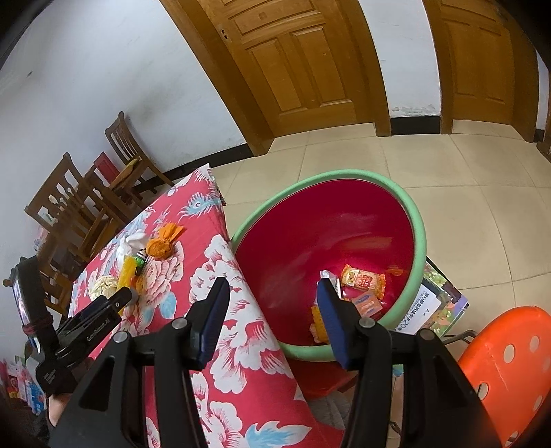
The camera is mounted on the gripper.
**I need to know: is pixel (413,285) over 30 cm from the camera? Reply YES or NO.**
NO

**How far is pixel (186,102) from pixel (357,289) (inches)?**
About 60.6 in

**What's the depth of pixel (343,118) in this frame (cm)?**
About 129.1 cm

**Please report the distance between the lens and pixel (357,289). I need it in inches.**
About 15.8 in

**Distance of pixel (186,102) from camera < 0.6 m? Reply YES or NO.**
NO

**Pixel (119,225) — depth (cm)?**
About 109.8 cm

